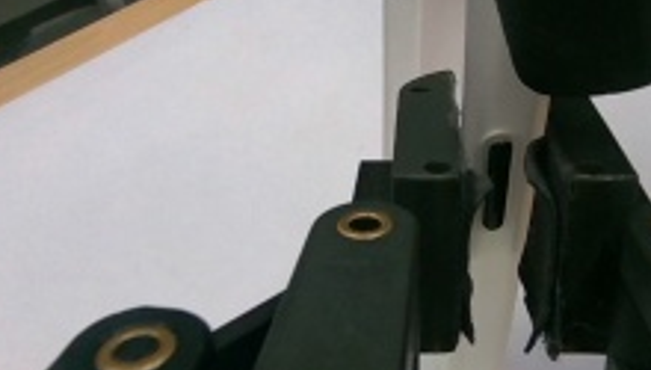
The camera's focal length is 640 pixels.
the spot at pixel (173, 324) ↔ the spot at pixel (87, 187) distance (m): 0.289
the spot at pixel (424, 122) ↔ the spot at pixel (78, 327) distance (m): 0.210
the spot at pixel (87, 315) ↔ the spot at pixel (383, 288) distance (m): 0.228
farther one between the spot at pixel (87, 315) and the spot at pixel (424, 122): spot at pixel (87, 315)
